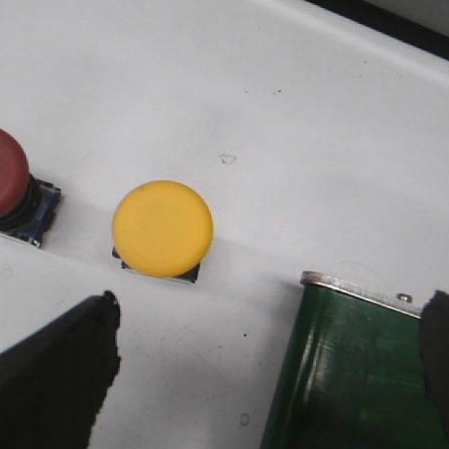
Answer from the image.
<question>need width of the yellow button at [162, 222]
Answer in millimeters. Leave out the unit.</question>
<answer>38</answer>
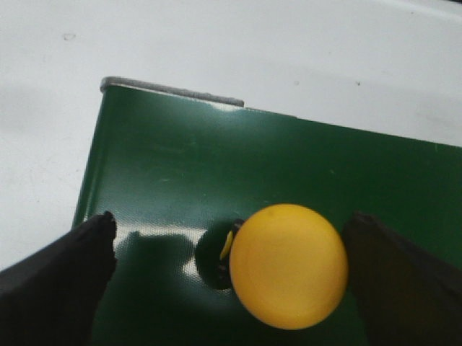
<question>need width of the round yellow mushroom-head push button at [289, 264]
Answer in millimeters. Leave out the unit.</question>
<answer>38</answer>
